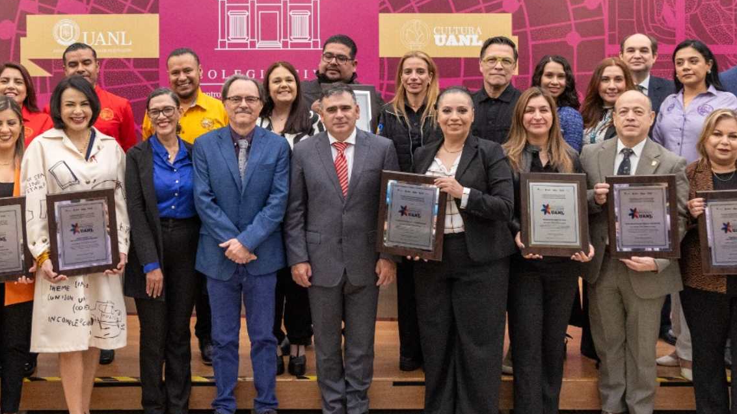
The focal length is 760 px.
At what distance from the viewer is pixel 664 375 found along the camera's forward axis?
453 centimetres

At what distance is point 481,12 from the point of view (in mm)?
6430

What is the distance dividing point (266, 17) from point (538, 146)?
3.15 meters

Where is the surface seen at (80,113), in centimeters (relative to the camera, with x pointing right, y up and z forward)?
(-136, 44, 346)

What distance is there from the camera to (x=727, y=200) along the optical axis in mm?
3859

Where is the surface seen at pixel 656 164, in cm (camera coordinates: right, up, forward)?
(142, 22, 397)

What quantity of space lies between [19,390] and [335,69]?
2.57 m

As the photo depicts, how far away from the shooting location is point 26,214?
3.44 metres

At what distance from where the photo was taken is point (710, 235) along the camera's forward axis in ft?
12.7

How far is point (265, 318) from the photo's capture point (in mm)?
3865

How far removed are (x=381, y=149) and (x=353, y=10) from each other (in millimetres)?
2805

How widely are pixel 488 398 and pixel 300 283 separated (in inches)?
43.7

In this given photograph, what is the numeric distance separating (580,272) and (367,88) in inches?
65.6

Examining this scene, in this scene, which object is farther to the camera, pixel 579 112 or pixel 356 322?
pixel 579 112

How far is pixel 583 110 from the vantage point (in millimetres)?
4753

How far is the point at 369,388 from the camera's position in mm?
4316

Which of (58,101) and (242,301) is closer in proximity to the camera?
(58,101)

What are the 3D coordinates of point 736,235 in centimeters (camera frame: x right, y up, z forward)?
(174, -13, 385)

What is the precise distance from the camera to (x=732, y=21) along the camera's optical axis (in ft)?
21.6

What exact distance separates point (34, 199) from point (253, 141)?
3.58ft
